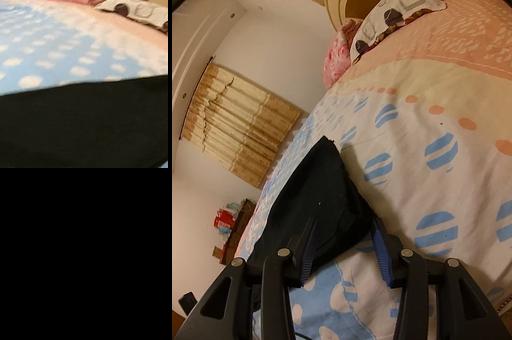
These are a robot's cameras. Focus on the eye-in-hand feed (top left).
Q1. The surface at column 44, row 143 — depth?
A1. 17.4 cm.

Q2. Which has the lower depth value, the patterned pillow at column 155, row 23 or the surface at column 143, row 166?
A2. The surface at column 143, row 166.

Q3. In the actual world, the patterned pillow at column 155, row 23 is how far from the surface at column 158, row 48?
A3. 31.7 cm.

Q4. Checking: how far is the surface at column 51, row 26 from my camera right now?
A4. 57.3 cm.

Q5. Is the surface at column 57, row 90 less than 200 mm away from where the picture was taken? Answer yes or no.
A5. No.

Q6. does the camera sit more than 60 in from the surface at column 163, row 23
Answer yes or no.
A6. No.

